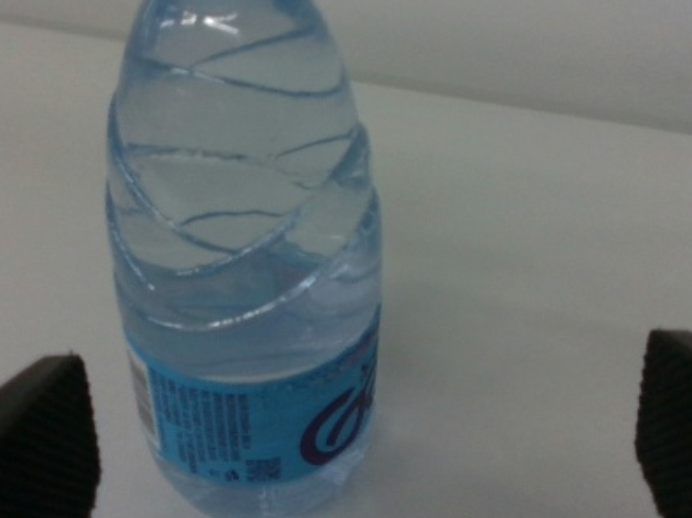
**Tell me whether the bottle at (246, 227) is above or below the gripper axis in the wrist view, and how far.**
8 millimetres up.

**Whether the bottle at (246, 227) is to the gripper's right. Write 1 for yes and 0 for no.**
0

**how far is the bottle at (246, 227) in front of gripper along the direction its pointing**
63 millimetres.

